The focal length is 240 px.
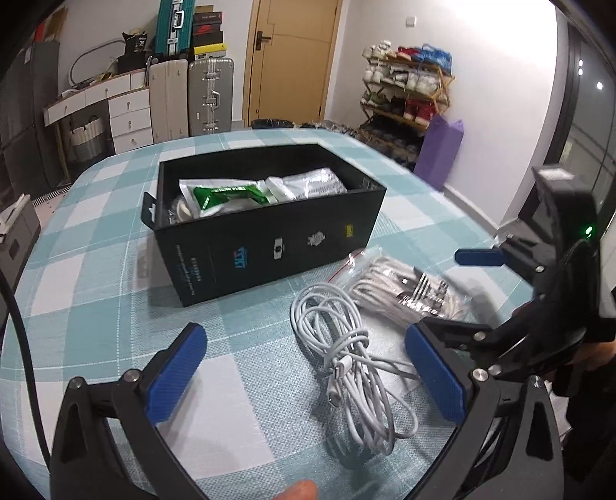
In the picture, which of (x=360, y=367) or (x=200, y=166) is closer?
(x=360, y=367)

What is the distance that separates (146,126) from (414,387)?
6.644ft

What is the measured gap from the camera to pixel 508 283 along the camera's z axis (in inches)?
9.13

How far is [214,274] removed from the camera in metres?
0.154

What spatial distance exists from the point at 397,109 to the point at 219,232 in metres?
1.708

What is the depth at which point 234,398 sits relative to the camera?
0.120m

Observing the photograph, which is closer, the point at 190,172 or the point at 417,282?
the point at 417,282

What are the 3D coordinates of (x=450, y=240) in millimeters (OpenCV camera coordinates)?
(195, -20, 280)

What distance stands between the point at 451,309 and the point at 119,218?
37.1 cm

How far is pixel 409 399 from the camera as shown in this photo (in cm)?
12.9

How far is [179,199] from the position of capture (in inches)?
6.93

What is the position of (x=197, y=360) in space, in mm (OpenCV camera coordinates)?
(-50, 48, 93)

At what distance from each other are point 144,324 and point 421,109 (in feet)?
5.368

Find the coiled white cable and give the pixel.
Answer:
(346, 346)

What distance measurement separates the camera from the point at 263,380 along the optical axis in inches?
5.21

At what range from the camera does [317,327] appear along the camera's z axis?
0.518ft

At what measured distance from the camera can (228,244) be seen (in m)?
0.145

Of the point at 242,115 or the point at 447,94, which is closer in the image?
the point at 447,94

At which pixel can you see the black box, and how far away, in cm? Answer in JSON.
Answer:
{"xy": [270, 246], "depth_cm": 16.4}
